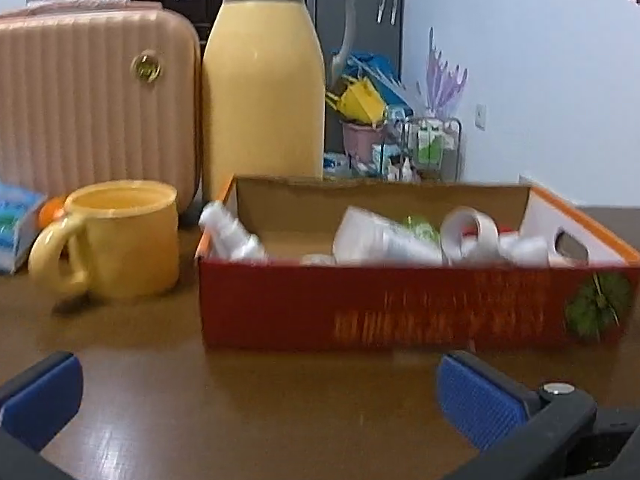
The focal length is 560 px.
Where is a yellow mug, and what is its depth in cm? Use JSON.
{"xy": [115, 251], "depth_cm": 42.7}
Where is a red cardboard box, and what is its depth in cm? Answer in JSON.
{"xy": [414, 315], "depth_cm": 35.3}
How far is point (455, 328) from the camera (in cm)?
35.6
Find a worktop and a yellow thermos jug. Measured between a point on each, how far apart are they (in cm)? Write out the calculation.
Worktop: pixel (130, 438), depth ≈ 28.3 cm
Yellow thermos jug: pixel (264, 72), depth ≈ 55.9 cm
Difference across the image ≈ 28.0 cm
Depth difference = 55.9 − 28.3 = 27.6 cm
Straight-line distance = √(difference across the image² + depth difference²) = √(28.0² + 27.6²) = 39.3 cm
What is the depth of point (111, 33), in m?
0.53
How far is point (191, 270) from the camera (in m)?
0.50
